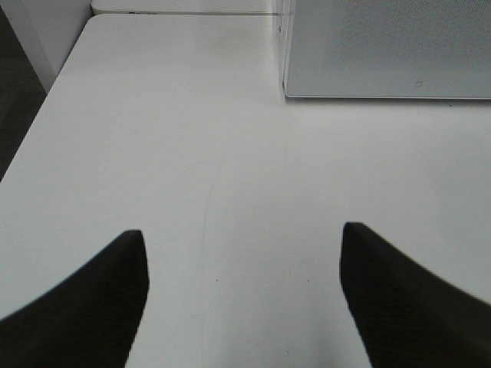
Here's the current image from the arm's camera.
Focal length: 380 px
<question>Is the microwave located at <383, 46> left or right of the robot hand?
Options: left | right</question>
<answer>right</answer>
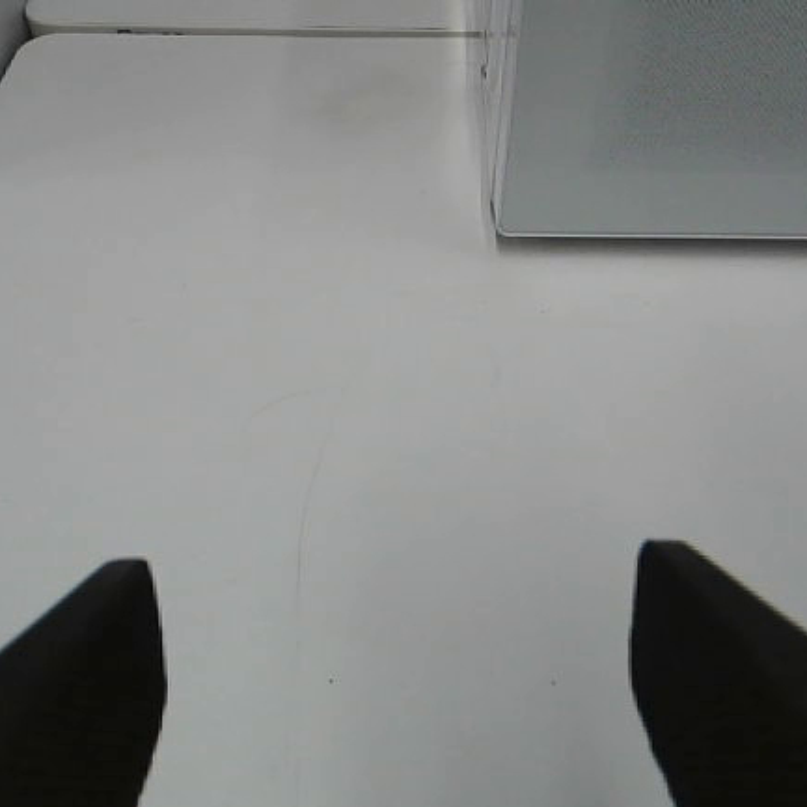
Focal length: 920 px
<question>Is the white microwave located at <735, 110> left or right of the robot hand?
Options: right | left</question>
<answer>right</answer>
